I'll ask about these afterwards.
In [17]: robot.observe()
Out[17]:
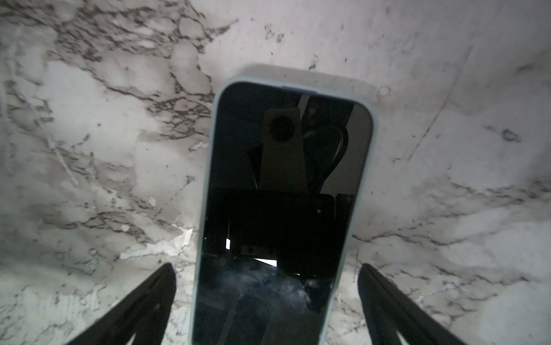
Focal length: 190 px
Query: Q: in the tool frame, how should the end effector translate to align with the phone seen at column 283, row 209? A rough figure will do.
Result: right 0 inches, up 1 inch
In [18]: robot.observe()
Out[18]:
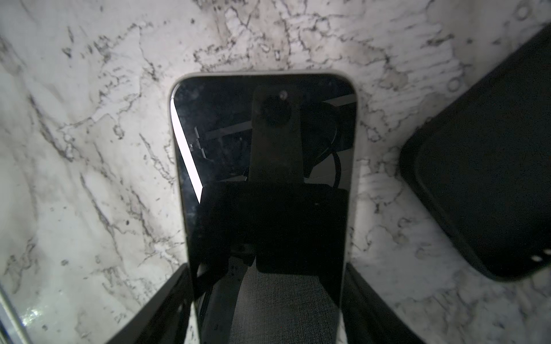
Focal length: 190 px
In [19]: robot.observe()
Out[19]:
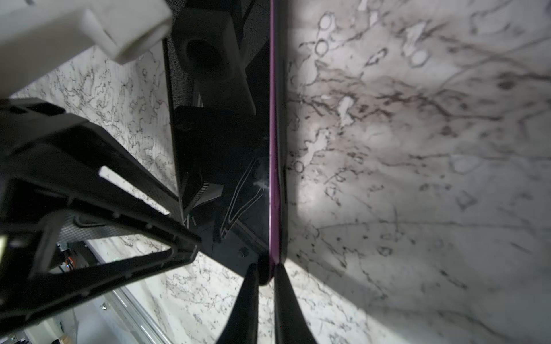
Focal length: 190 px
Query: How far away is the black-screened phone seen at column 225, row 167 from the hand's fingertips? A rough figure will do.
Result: 2 inches
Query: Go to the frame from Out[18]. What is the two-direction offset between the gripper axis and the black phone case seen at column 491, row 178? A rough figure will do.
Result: right 4 inches, up 2 inches
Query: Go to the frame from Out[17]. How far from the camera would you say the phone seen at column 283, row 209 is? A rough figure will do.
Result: 4 inches
